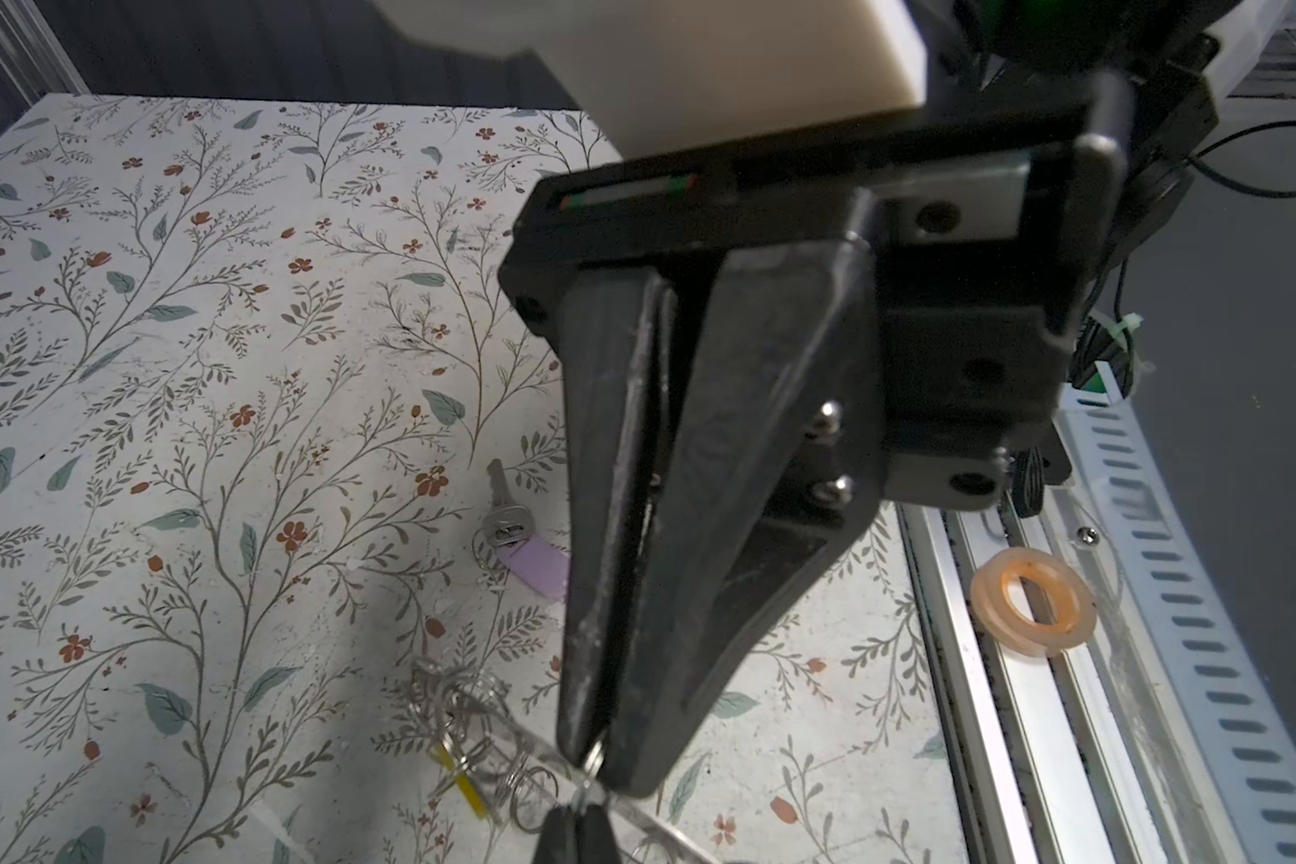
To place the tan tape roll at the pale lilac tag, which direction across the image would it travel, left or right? Left.
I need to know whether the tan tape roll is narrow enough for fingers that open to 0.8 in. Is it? Nope.
